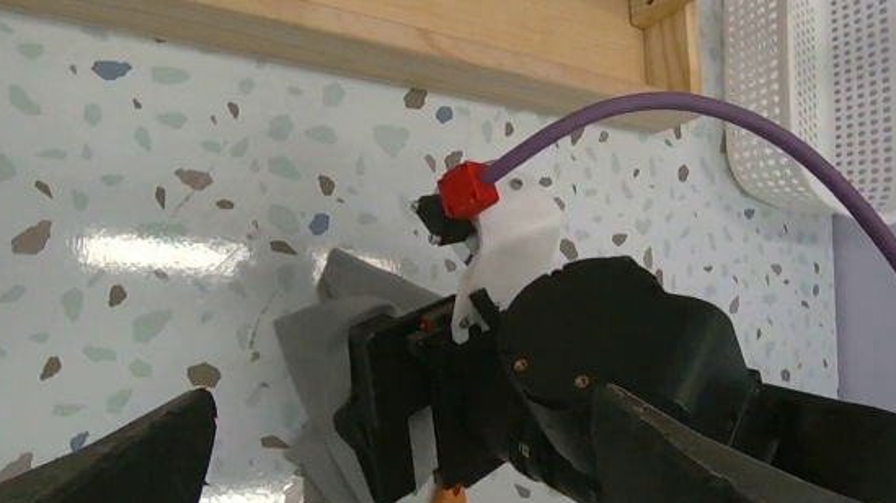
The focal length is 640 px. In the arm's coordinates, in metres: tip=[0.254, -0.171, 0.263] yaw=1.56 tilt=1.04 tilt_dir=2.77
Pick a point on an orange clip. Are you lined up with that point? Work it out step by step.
Orange clip: pixel (449, 500)
Spot straight below the gripper: (190, 371)
Gap right in the image ~ 0.168 m
Gap up in the image ~ -0.088 m
Image right, in the arm's axes = (cos(yaw), sin(yaw)) = (cos(1.56), sin(1.56)) = (0.011, 1.000)
Image up, in the arm's axes = (-sin(yaw), cos(yaw)) = (-1.000, 0.011)
Move = gap right * image right + gap up * image up = 0.168 * (0.011, 1.000) + (-0.088) * (-1.000, 0.011) = (0.090, 0.167) m
New position = tip + move = (0.254, -0.171) + (0.090, 0.167) = (0.344, -0.004) m
Length of the move = sqrt(0.090**2 + 0.167**2) = 0.190 m
Lined up (within 0.02 m)? 0.190 >= 0.02, so no
